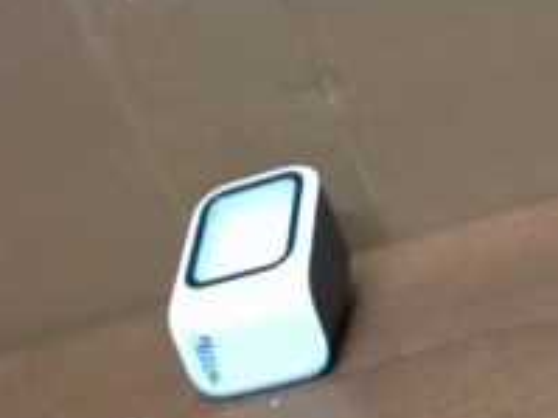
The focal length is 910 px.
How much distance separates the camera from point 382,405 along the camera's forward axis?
47.1cm

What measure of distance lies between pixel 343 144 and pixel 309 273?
0.150m

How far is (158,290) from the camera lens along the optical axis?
737 millimetres

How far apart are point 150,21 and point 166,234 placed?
0.527 ft

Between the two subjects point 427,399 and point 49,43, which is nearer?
point 427,399

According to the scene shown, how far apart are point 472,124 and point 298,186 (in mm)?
132

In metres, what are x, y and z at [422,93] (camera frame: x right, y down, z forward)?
(0.098, -0.078, 0.612)

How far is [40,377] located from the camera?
0.708 m

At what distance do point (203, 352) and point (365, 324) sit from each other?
99mm

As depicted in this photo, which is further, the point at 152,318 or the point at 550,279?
the point at 152,318

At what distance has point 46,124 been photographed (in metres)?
0.702

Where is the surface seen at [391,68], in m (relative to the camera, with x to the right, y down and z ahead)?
(0.077, -0.094, 0.611)

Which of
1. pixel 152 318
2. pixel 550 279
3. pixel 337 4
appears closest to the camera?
pixel 550 279

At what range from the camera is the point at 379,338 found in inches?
21.20

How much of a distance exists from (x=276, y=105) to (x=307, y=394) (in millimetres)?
219

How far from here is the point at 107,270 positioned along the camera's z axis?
2.434 feet

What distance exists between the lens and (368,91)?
2.041ft

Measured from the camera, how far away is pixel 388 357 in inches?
20.20

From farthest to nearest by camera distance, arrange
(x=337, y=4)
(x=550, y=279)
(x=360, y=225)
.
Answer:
(x=360, y=225) > (x=337, y=4) > (x=550, y=279)

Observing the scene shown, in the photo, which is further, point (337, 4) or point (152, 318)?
point (152, 318)

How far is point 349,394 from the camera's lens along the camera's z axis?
19.56 inches

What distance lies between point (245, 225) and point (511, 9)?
0.217 m

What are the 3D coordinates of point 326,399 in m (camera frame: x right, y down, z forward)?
(0.027, 0.105, 0.501)
